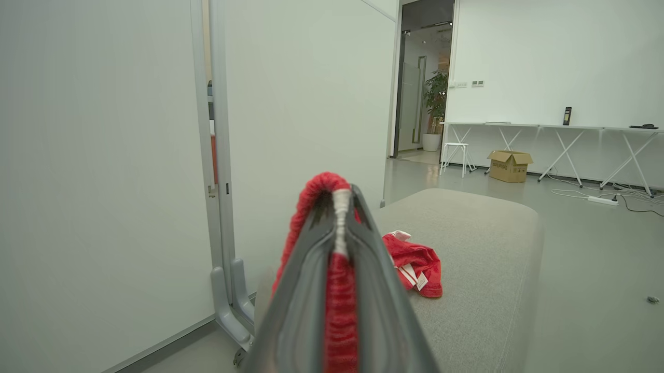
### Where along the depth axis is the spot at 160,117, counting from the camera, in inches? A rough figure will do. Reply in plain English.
Around 24in.

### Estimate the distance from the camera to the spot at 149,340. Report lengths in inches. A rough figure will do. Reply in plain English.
That's 26in.

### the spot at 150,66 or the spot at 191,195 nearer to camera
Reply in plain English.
It's the spot at 150,66.

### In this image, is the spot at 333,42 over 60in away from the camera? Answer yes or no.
No.

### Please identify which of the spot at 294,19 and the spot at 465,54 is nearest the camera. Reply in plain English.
The spot at 294,19 is closest.

